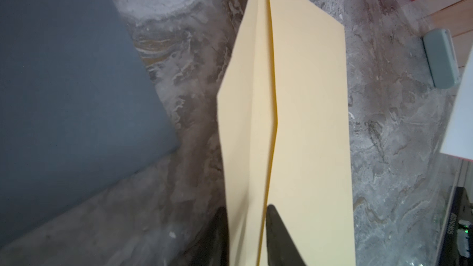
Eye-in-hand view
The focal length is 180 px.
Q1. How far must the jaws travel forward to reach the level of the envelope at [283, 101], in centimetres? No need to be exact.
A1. 6 centimetres.

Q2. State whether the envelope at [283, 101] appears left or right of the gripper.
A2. Right.

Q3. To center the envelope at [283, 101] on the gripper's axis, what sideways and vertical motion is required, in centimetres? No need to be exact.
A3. 3 centimetres to the right and 4 centimetres up.

